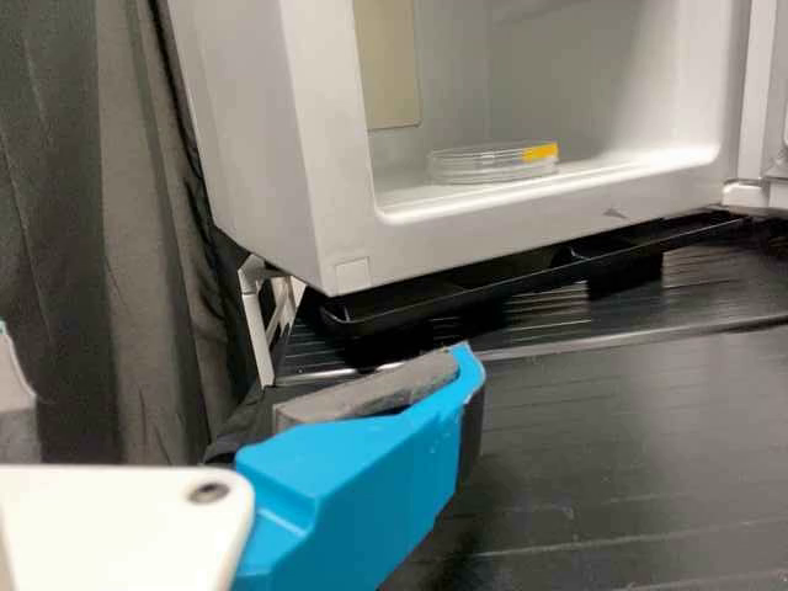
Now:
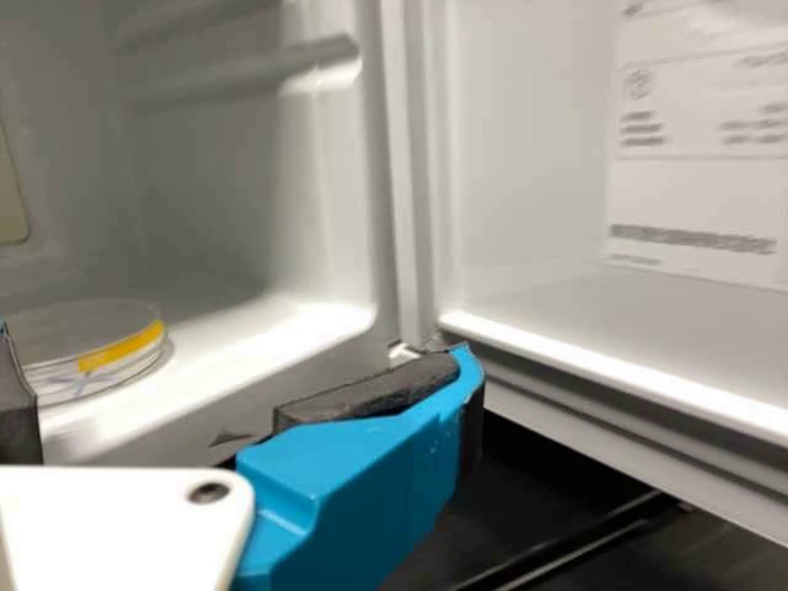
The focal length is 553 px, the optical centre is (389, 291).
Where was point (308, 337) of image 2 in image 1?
[665, 160]
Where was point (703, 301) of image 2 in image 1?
out of view
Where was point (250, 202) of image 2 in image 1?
[599, 78]
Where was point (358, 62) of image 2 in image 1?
out of view
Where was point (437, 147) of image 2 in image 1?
out of view
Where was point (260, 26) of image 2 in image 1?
out of view
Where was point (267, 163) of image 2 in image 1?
[624, 39]
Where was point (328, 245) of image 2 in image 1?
[677, 98]
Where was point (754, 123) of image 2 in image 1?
out of view
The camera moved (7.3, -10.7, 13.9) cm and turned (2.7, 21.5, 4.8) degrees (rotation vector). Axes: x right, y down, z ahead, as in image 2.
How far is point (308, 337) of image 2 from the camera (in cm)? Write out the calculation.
In image 1: (665, 160)
Lens distortion: small
Corrected for the turn = (665, 160) rotated by (-2.7, -21.5, -4.8) degrees = (427, 187)
Parallax in y = 187 - 337 = -150 px
Pixels from centre = 187 - 291 = -104 px
Depth = (focal length * move down - pixels from centre * move ahead) / parallax = (553 * (-10.7) - (-104) * 13.9) / (-150) = (-5917.1 - (-1445.6)) / (-150) = -4471.5 / (-150) = 29.8 cm
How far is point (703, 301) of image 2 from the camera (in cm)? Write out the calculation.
In image 1: out of view, so can't triangulate
Estimated depth: about 18.2 cm
